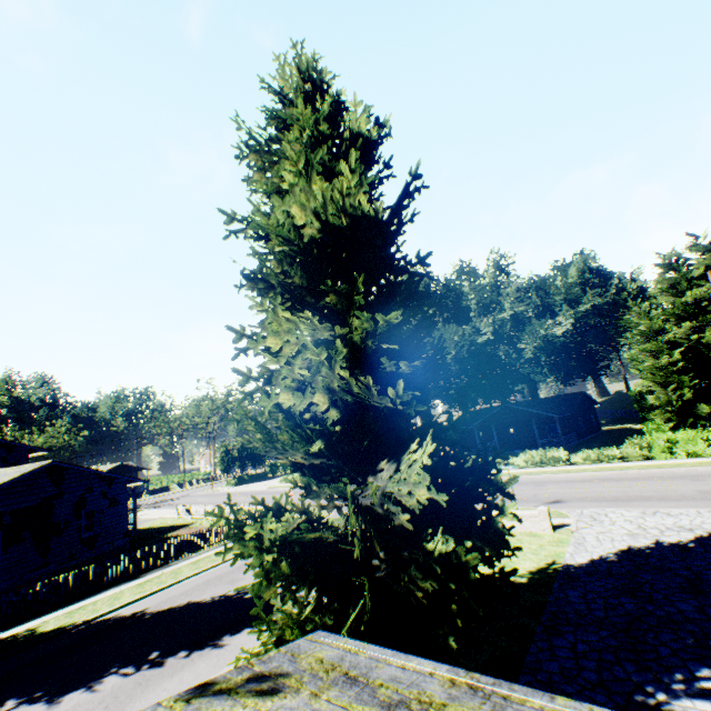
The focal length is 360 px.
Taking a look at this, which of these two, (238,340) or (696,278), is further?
(696,278)

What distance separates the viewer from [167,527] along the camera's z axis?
1225 inches

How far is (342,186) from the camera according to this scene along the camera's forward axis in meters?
7.35

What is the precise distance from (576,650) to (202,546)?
2148 centimetres

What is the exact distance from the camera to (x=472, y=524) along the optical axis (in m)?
7.14

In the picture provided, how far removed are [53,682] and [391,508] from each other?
11.8 meters

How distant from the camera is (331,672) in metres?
3.08

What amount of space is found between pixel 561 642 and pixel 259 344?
9905 mm

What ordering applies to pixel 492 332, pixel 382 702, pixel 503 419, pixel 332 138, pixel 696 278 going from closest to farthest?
pixel 382 702 → pixel 332 138 → pixel 492 332 → pixel 503 419 → pixel 696 278

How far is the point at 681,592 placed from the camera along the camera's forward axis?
31.3 ft

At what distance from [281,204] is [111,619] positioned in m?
16.9

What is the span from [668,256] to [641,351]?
26070mm

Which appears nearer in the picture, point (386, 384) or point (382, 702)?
point (382, 702)

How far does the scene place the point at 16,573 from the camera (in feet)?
59.6

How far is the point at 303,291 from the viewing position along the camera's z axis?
8.90 m

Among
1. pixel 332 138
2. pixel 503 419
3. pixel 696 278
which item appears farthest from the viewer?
pixel 696 278

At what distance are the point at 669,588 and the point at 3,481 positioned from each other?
27.8m

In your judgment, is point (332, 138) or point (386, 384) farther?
point (332, 138)

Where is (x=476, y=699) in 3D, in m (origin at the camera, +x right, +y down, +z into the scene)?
(0.89, 2.53, 2.62)

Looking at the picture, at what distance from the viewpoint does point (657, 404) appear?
33750 millimetres

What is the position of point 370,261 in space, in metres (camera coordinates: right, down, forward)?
(0.39, -2.45, 9.28)

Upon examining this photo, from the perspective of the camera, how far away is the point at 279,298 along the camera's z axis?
729cm

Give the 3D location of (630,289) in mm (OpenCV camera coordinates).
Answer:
(55011, -13225, 71125)
